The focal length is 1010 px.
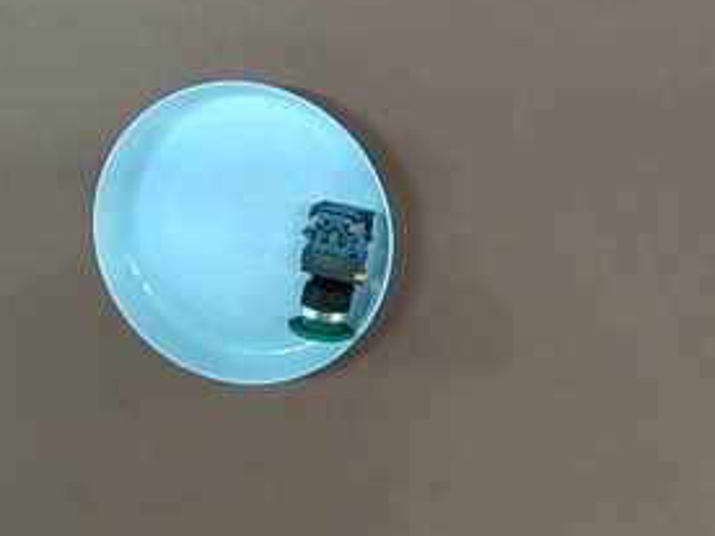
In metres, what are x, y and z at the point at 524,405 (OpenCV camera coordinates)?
(0.103, 0.084, 0.616)

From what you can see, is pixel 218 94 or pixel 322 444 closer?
pixel 218 94

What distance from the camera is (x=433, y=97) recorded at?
23.03 inches

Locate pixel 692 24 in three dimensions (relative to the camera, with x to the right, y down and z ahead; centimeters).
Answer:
(18.7, -13.6, 53.4)

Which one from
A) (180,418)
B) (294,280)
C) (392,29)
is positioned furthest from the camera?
(180,418)

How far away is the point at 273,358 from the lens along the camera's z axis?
64.3cm

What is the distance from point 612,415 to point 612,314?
6.4 centimetres

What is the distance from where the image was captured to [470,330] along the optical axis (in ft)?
2.01

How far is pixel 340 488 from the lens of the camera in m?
0.66

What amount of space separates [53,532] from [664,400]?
414 millimetres

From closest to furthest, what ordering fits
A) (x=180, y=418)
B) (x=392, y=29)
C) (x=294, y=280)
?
(x=392, y=29)
(x=294, y=280)
(x=180, y=418)

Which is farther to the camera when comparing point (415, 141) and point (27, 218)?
point (27, 218)

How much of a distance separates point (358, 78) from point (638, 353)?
9.17 inches

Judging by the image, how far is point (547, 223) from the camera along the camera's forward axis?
1.917 feet

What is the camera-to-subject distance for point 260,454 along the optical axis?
671 millimetres

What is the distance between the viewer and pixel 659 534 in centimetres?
61.2

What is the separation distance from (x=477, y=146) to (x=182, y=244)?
0.20 metres

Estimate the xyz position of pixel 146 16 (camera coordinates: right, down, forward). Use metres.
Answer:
(-0.124, -0.151, 0.621)

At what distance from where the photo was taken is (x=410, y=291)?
0.62 meters

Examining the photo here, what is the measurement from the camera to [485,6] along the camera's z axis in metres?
0.56

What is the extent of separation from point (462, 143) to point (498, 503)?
227mm

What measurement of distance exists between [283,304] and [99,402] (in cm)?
14.4

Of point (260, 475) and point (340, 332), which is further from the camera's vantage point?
point (260, 475)
